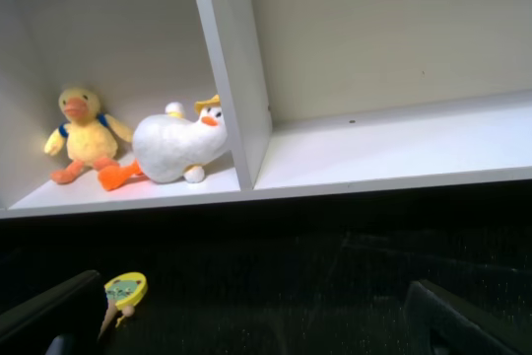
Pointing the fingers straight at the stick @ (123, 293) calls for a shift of 14.4 cm to the left and 18.7 cm down.
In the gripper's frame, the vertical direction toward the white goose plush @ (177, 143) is down.
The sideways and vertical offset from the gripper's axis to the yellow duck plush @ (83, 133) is 24.7 cm to the left and 7.7 cm down.
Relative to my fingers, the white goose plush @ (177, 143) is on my left.
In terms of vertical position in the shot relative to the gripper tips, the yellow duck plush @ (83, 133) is further up.
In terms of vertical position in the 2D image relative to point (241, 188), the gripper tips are further down.
